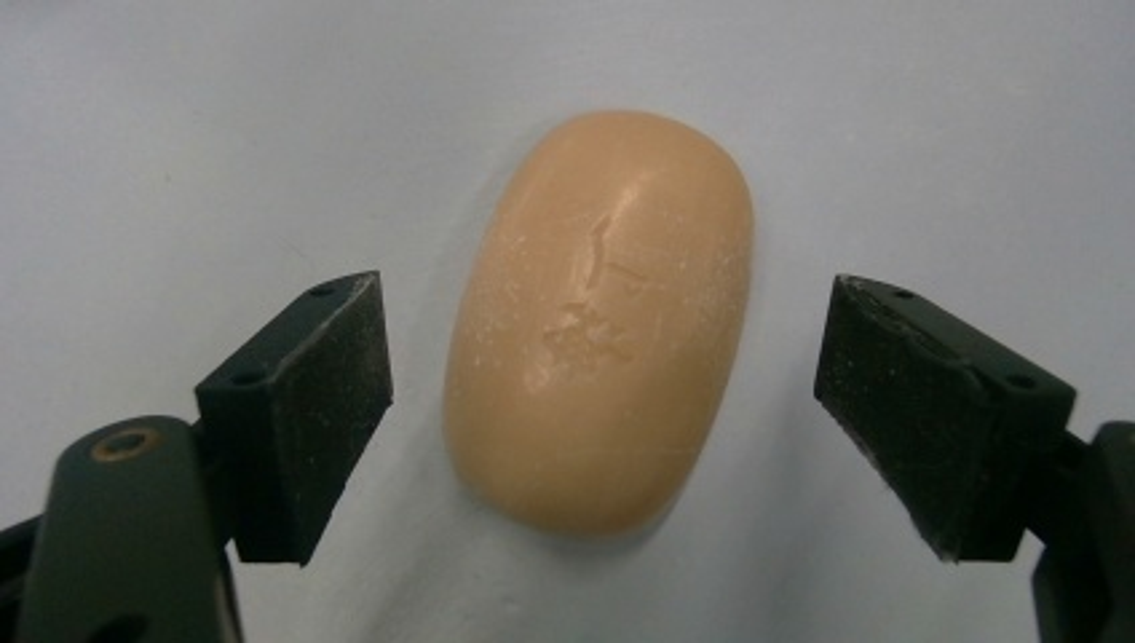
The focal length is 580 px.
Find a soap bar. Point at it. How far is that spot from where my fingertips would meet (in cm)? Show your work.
Where the fingertips would meet: at (593, 296), depth ≈ 10.8 cm
Soap bar: at (598, 330), depth ≈ 11.4 cm
Forward = object depth − fingertip depth = 11.4 − 10.8 = 0.6 cm
Right of the fingertips ≈ 0.1 cm
Down from the fingertips ≈ 0.6 cm
Distance = √(forward² + right² + down²) = √(0.6² + 0.1² + 0.6²) = 0.9 cm
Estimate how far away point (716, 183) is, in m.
0.122
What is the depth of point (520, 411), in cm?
11.4
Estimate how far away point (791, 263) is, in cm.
14.5
